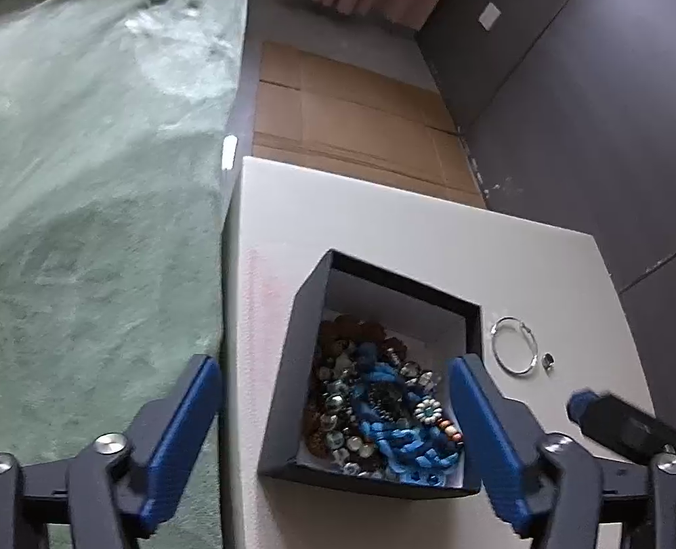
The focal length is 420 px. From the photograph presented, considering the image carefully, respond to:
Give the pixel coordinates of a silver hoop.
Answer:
[513,336]

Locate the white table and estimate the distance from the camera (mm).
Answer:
(397, 214), 344 mm

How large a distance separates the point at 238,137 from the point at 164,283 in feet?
2.576

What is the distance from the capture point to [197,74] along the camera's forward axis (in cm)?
34.9

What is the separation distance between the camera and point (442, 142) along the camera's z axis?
1256 mm

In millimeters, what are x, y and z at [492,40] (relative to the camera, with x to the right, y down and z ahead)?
(514, -763, 1154)

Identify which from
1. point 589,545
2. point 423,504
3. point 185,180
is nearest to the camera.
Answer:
point 589,545

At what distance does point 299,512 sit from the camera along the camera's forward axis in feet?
0.651

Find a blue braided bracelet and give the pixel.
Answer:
(400, 441)

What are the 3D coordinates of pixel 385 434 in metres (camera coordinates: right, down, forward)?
(0.025, 0.084, 0.207)

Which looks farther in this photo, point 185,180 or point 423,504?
point 185,180

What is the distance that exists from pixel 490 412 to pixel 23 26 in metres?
0.499

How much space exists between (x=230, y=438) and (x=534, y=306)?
0.948 ft

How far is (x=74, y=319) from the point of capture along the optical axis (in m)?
0.199

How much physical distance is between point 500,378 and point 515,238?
160 millimetres

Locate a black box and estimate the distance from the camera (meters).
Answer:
(302, 376), 0.188 meters

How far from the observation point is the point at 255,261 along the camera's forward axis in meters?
0.267

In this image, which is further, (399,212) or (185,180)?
(399,212)

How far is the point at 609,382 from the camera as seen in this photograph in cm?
35.0

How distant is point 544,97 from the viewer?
3.162 ft

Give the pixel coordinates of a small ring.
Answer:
(547, 359)

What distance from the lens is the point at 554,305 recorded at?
371 mm
